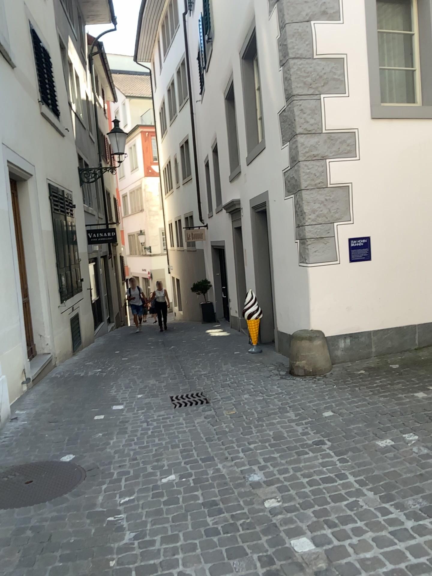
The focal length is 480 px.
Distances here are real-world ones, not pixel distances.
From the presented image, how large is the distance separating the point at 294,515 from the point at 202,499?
22.1 inches

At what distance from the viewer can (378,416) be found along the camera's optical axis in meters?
3.82

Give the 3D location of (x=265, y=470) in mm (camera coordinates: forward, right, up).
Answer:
(3109, 315, -1190)

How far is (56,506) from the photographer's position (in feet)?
9.45

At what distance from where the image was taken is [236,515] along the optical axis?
103 inches

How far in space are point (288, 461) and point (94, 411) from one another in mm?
2195

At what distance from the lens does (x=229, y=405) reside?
4562mm

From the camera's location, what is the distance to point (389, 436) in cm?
340

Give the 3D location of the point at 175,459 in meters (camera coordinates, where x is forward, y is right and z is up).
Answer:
(3.44, -0.30, -1.24)

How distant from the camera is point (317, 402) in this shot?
4.33 m

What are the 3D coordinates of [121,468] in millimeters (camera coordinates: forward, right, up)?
(3365, -668, -1273)

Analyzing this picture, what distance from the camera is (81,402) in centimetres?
495

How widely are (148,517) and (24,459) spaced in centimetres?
142

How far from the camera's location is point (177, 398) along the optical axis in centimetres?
488

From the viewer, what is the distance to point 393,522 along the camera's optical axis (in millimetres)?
2389
